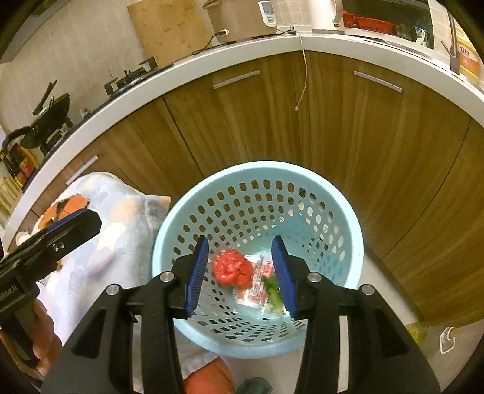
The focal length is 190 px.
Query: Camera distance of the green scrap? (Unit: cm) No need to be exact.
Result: Maybe 34 cm.
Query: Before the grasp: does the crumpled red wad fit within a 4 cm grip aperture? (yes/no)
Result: No.
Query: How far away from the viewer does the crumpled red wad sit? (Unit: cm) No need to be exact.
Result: 34 cm from the camera.
